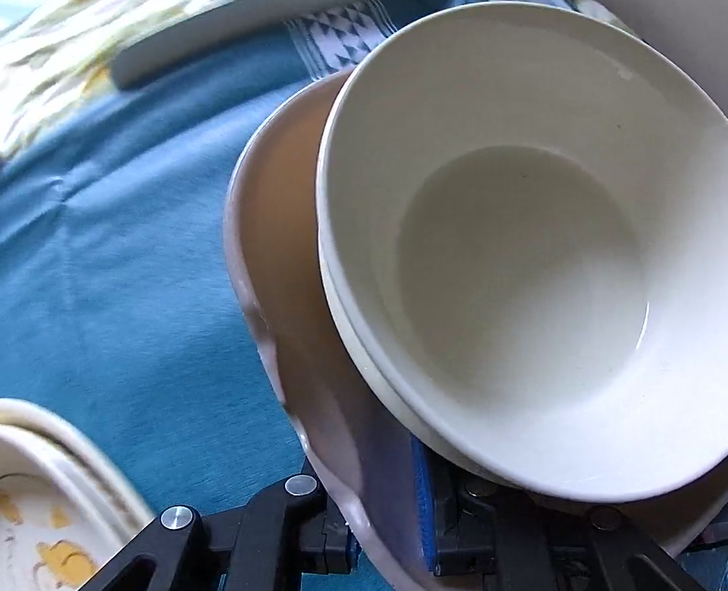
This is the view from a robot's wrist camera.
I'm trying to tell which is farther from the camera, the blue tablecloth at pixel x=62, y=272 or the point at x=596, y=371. The blue tablecloth at pixel x=62, y=272, it's more distant.
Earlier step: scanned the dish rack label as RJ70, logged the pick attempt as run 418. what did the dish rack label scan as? The dish rack label scanned as RJ70.
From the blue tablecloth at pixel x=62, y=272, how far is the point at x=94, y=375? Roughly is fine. Just about 0.06 m.
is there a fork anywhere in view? No, there's no fork in view.
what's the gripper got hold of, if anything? the wavy-edged brownish dish
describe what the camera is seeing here A black gripper is at the edge of a brownish wavy-rimmed dish with white bowls stacked in it, over a blue cloth, with more patterned dishware at the lower left.
